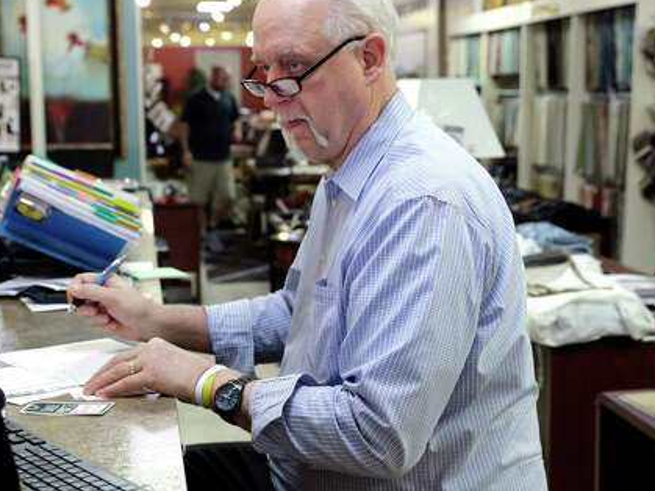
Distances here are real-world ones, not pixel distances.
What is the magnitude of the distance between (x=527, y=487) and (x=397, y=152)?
1.90 ft

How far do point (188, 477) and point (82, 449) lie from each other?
20.0 inches

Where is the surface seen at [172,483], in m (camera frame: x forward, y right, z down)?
(1.40, -0.21, 0.33)

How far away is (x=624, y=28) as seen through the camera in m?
6.79

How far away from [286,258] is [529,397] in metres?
4.10

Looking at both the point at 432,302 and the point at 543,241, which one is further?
the point at 543,241

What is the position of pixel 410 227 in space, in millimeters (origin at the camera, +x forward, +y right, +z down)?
(1475, 121, -26)

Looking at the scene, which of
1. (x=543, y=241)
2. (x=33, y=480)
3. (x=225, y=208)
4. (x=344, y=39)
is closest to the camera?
(x=33, y=480)

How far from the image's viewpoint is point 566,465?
316cm

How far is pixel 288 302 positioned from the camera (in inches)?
82.2

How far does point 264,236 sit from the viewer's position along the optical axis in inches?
372

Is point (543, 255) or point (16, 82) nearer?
point (543, 255)

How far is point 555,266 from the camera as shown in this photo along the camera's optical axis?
337cm

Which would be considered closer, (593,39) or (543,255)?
(543,255)

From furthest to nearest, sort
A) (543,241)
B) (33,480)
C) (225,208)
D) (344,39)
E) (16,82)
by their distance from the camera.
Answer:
(225,208) > (16,82) > (543,241) > (344,39) > (33,480)

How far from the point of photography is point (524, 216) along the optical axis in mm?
6533

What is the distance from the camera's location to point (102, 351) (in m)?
2.07

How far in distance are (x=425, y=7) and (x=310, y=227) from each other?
11.5 meters

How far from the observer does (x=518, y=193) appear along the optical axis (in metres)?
7.36

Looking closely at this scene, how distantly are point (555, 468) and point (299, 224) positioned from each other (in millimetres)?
3226

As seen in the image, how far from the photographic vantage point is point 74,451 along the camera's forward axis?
1.52 meters

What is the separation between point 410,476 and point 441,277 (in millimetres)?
331

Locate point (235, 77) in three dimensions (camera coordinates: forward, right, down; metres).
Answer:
(16.48, -1.51, -2.74)
